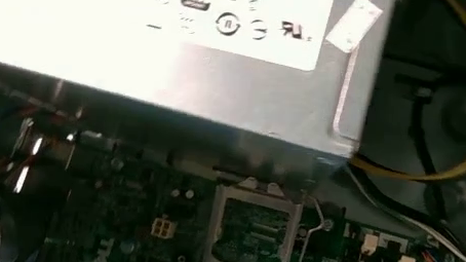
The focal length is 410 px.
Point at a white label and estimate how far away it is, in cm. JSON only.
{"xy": [363, 13], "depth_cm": 10.8}
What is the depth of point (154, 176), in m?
0.248
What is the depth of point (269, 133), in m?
0.105
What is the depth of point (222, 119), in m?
0.105
